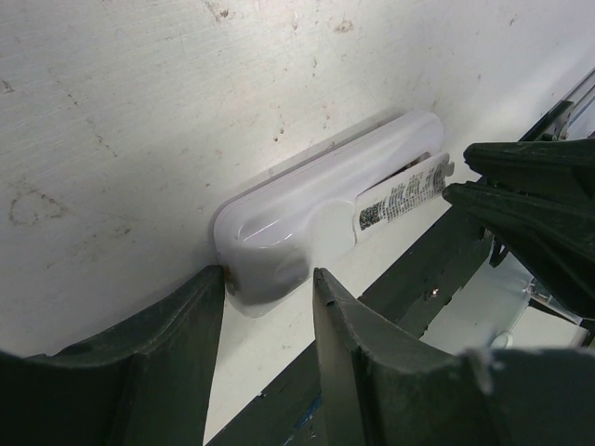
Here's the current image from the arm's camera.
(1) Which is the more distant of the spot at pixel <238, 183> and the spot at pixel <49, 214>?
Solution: spot at pixel <238, 183>
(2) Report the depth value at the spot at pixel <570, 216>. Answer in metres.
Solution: 0.143
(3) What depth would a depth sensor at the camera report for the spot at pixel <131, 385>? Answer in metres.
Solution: 0.059
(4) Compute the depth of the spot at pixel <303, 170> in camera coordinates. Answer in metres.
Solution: 0.157
